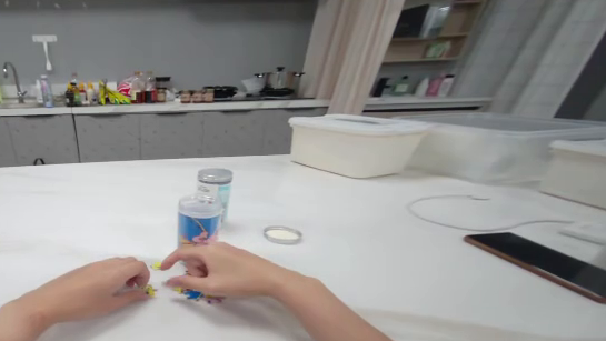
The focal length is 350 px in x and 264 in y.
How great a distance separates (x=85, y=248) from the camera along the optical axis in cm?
41.1

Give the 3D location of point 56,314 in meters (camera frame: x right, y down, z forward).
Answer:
(-0.200, 0.168, 0.235)

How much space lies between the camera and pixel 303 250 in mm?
543

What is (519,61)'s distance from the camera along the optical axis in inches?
131.58

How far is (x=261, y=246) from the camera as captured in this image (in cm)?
53.0

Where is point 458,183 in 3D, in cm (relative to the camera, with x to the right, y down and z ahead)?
(30.7, 4.9, 98.9)

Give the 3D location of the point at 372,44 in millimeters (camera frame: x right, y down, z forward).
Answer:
(308, -891, 2395)

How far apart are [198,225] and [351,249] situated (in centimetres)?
25.1

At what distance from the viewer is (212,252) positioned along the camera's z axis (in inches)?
14.04

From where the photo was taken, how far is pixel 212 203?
1.422 feet

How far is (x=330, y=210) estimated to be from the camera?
2.351 ft

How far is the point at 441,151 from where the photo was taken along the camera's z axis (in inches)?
40.27

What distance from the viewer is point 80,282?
27.2 centimetres
